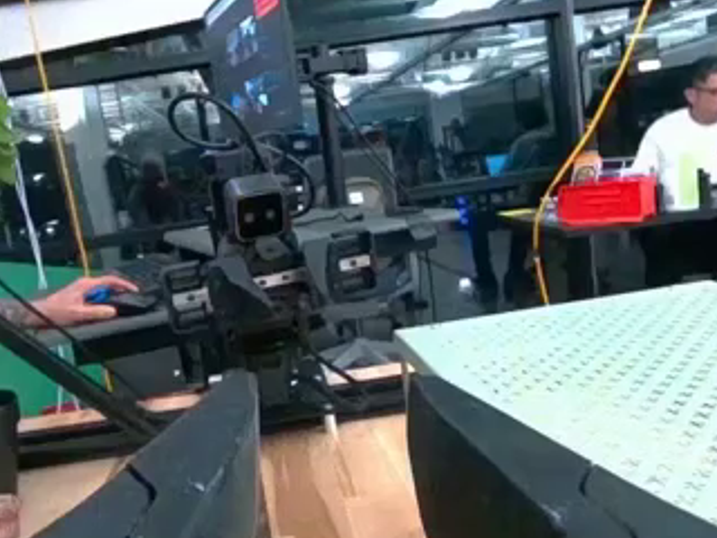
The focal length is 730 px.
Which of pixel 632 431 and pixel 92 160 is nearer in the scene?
pixel 632 431

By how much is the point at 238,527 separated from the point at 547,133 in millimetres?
3786

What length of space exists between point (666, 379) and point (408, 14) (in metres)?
3.40

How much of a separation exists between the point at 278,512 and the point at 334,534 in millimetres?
66

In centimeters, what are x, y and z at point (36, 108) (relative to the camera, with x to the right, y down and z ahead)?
(-148.4, -74.1, 322.5)

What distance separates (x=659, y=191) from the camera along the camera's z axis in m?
2.56

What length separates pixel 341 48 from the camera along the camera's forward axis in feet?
11.47

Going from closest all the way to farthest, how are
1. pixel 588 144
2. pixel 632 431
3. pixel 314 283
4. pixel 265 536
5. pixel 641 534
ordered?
pixel 641 534 → pixel 632 431 → pixel 265 536 → pixel 314 283 → pixel 588 144

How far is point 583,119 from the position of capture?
360.2 cm

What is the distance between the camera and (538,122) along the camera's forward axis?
12.078 ft

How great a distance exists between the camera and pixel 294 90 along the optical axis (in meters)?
1.46

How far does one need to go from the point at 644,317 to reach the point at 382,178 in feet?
7.33

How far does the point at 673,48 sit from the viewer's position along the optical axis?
367.4 cm

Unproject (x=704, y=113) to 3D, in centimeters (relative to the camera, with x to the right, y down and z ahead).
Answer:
(124.8, -56.6, 280.4)

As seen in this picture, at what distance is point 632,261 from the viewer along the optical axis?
3.17 m

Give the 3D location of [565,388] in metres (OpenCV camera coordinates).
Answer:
(0.098, 0.058, 0.362)

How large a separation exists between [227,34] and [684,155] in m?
1.68

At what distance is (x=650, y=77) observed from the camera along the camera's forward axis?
3336 millimetres

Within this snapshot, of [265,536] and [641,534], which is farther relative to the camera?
[265,536]

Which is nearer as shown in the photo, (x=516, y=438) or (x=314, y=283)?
(x=516, y=438)

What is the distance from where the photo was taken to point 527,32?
3622 mm

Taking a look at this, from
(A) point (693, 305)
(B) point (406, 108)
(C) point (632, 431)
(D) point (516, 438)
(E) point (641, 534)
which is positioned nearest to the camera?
(E) point (641, 534)

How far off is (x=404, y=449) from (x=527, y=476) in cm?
63.4
